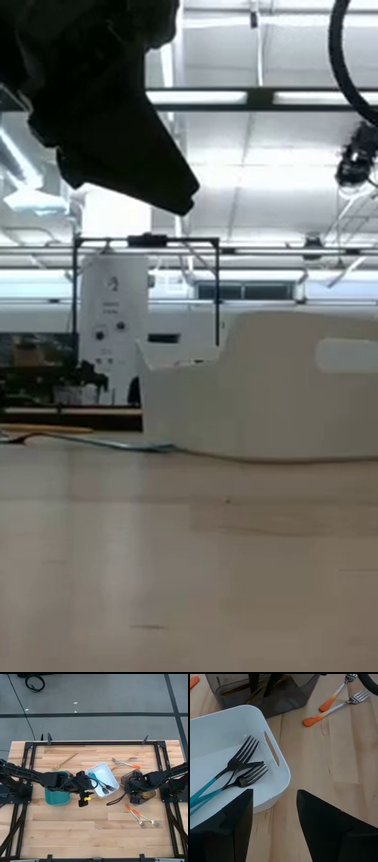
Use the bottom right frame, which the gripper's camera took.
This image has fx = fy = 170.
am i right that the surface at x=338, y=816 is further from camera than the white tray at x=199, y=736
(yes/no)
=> No
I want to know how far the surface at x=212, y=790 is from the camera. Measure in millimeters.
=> It's about 250 mm away.
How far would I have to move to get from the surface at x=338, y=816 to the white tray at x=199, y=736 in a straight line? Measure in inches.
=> I'd say 9 in.
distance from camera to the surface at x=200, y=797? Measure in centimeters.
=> Looks like 24 cm.
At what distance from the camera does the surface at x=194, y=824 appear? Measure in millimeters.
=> It's 224 mm away.
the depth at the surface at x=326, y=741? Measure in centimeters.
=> 32 cm from the camera.
